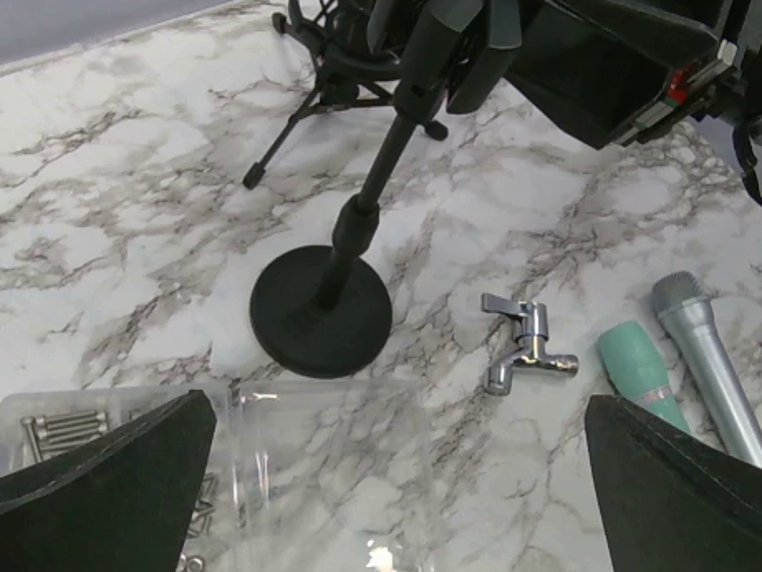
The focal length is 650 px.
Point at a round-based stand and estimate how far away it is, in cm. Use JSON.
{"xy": [323, 344], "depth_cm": 48.6}
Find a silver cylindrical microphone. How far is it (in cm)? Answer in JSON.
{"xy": [681, 305], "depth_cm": 57.8}
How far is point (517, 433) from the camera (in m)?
0.520
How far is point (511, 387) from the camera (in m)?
0.519
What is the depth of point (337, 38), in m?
0.398
